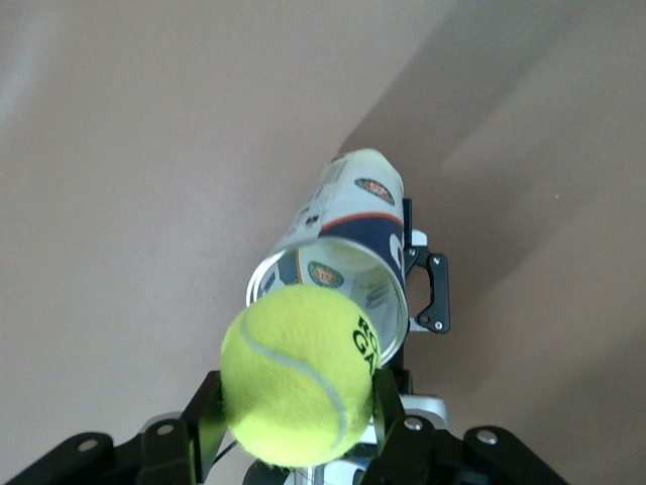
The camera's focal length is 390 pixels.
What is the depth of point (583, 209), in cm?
35.6
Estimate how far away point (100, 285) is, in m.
0.44
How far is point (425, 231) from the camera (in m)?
0.38
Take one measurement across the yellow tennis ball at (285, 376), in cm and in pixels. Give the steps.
Actual size ≈ 5.3 cm
Opposite edges: (221, 376), (371, 376)
Size in pixels = 371 - 221 = 150 px
